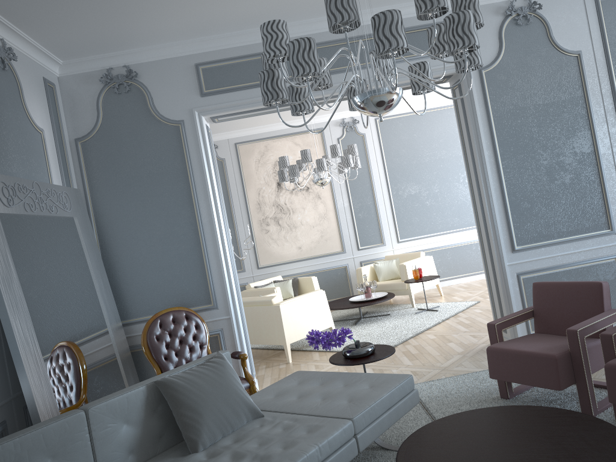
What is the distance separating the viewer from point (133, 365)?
3.86m

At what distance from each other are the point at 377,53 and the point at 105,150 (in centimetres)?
273

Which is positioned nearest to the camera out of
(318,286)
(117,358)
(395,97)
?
(395,97)

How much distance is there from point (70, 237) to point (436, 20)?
309 cm

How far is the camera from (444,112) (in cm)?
778

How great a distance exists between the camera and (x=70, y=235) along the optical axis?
3.51 metres

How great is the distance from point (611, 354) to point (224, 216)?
8.86 feet

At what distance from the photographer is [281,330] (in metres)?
5.02

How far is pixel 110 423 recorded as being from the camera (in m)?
2.19

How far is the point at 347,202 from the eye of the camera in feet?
25.3

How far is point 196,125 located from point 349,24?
224cm

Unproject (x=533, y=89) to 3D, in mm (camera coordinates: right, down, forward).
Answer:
(1738, -1021, 4115)

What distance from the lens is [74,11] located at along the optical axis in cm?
320

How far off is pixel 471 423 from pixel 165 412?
1.37m

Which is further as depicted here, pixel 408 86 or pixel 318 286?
pixel 318 286

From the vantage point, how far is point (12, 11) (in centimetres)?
305

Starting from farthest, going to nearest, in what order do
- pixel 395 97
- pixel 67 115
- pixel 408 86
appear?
pixel 408 86 → pixel 67 115 → pixel 395 97

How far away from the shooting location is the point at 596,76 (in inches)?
163

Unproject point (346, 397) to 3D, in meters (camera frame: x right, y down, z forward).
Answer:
(0.19, 0.87, 2.63)

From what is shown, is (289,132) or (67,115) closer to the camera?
(67,115)

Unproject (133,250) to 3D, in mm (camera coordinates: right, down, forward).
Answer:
(-1303, 216, 3990)

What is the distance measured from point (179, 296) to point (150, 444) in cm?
175

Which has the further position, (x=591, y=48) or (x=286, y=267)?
(x=286, y=267)
